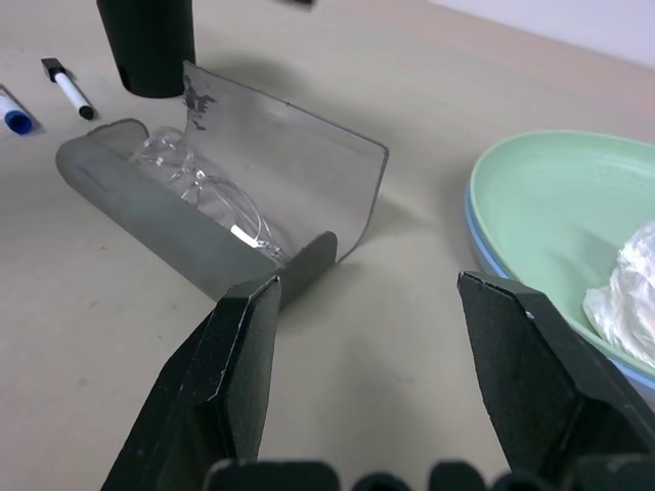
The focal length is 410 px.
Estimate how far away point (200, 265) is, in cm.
15.9
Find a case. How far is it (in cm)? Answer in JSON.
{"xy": [155, 219], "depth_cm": 17.0}
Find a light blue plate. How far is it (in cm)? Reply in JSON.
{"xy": [476, 240], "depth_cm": 18.2}
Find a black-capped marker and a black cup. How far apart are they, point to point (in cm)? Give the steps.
Black-capped marker: pixel (71, 91), depth ≈ 27.6 cm
Black cup: pixel (148, 46), depth ≈ 26.4 cm
Difference across the image ≈ 6.4 cm
Depth difference = 27.6 - 26.4 = 1.2 cm
Total distance = √(difference across the image² + depth difference²) = √(6.4² + 1.2²) = 6.5 cm
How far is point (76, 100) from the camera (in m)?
0.269
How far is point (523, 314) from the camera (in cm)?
7.3
